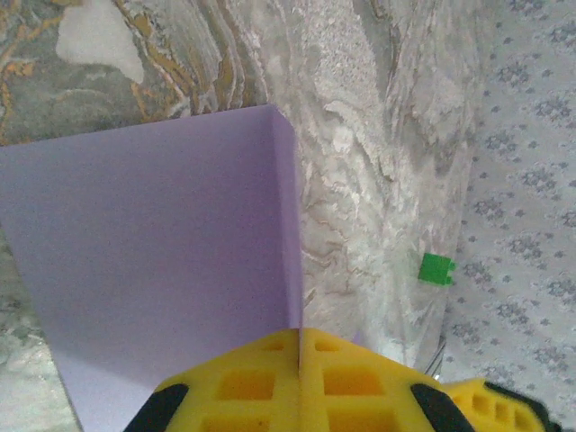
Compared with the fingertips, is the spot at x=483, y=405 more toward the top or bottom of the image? bottom
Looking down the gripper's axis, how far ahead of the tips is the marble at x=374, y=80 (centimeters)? 16.4 cm
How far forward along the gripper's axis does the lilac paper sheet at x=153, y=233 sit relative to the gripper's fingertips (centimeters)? 2.2 cm
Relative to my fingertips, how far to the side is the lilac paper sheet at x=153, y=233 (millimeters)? 42 mm to the left
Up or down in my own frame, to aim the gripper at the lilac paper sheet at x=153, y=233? up
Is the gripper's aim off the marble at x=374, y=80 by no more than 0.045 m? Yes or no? no
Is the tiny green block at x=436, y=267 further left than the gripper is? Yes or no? no
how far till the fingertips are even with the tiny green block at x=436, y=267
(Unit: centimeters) 26.0 cm
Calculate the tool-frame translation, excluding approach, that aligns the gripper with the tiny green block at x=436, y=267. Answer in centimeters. 15.5 cm to the right; 14.7 cm down
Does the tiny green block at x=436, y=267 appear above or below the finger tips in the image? above
